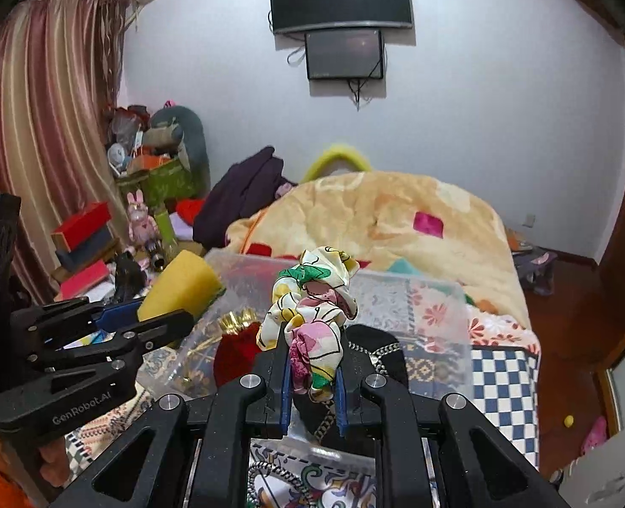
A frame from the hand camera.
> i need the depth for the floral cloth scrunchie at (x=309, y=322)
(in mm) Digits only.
101
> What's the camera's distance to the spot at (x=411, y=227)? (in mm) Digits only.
630
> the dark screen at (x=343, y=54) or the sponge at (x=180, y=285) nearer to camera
sponge
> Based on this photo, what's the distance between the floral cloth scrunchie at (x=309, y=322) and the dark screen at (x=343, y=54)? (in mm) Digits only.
1422
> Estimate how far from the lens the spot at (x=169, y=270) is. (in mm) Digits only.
166
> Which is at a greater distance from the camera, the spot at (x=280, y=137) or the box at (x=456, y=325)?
spot at (x=280, y=137)
